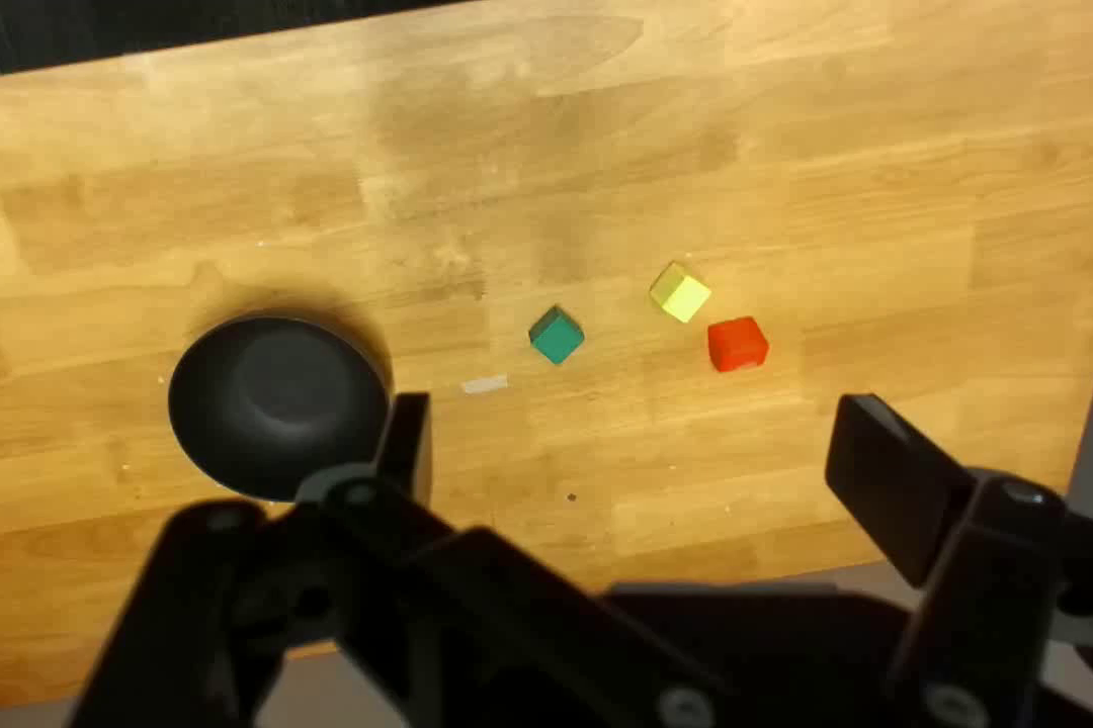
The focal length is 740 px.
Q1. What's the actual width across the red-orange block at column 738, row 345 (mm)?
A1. about 47 millimeters

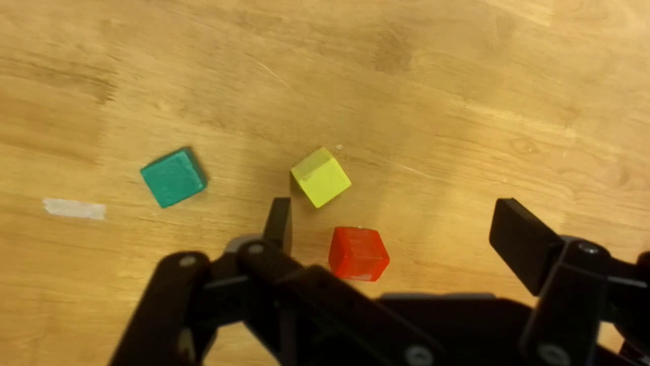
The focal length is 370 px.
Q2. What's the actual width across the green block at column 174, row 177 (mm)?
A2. about 37 millimeters

